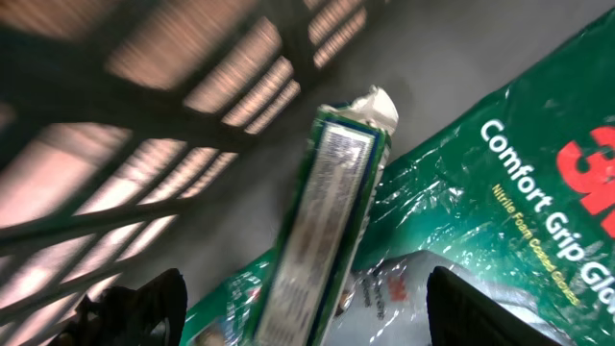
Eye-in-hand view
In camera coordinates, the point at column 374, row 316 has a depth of 13.3 cm.
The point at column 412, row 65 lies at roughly 13.0 cm from the camera.
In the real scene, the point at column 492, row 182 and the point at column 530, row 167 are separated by 1.7 cm, point to point.
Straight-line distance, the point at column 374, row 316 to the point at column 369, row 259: 2.5 cm.
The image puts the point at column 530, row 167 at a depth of 12.9 cm.
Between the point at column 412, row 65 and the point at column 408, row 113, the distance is 2.0 cm.
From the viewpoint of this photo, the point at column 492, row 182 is 13.0 cm away.
